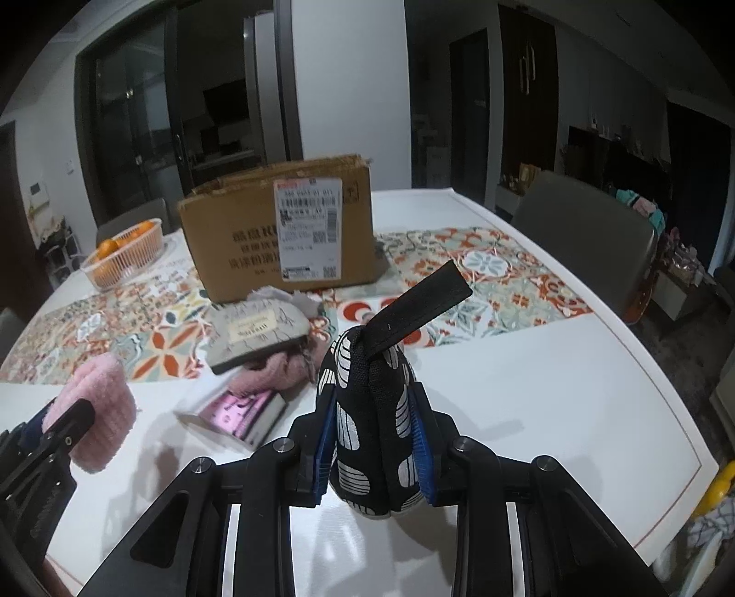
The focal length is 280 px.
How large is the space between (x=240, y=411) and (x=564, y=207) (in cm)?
62.8

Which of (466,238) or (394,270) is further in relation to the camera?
(466,238)

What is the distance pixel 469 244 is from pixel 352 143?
47.43 inches

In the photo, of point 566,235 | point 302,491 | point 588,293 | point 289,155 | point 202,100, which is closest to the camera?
point 302,491

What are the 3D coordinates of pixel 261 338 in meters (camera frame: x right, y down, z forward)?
(-0.097, 0.020, 0.237)

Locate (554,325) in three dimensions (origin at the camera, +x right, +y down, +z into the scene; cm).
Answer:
(22.0, 1.1, 29.0)

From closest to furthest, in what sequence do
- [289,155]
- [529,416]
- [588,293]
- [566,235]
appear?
[529,416], [588,293], [566,235], [289,155]

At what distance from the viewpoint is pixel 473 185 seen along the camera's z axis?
288.1 centimetres

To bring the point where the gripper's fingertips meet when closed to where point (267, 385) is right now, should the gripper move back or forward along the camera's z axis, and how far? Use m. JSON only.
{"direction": "forward", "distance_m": 0.079}

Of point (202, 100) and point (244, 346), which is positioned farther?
point (202, 100)

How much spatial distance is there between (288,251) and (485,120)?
2.967m

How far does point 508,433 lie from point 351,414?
0.561ft

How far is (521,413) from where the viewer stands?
210 mm

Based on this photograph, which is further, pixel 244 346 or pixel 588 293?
pixel 588 293

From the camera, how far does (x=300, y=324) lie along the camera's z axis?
251mm

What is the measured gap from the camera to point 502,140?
2.019m

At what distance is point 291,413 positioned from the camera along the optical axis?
22.5 cm

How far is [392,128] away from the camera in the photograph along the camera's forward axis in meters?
1.286

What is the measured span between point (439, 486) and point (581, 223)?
0.560 m

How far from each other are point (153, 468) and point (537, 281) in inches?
20.35

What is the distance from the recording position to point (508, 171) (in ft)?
7.205

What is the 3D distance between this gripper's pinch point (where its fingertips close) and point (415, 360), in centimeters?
14.3

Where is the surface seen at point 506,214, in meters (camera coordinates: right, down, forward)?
(1.244, -0.942, 2.278)

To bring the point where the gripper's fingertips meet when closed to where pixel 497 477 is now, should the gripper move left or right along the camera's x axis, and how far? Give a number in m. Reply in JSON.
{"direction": "right", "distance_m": 0.030}

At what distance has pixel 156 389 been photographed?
0.242 metres

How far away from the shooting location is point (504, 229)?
50.5cm

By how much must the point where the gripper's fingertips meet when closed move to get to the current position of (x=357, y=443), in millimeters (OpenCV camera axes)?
(-6, 7, -39)
